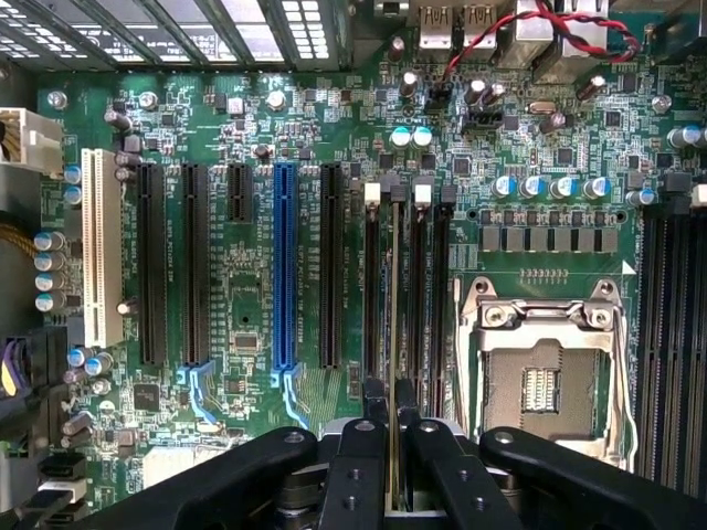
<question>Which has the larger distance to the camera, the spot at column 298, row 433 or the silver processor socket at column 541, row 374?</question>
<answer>The silver processor socket at column 541, row 374 is further.</answer>
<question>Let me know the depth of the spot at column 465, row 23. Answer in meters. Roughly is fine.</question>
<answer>I'd estimate 0.18 m.</answer>
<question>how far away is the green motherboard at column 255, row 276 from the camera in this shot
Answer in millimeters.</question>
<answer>199 mm.</answer>
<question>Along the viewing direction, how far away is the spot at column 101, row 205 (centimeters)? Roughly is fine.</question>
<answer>I'd say 18 cm.</answer>
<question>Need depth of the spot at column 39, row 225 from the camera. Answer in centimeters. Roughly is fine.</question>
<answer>It's about 20 cm away.</answer>
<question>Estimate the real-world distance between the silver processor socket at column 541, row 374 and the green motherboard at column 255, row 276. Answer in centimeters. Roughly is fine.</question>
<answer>About 14 cm apart.</answer>
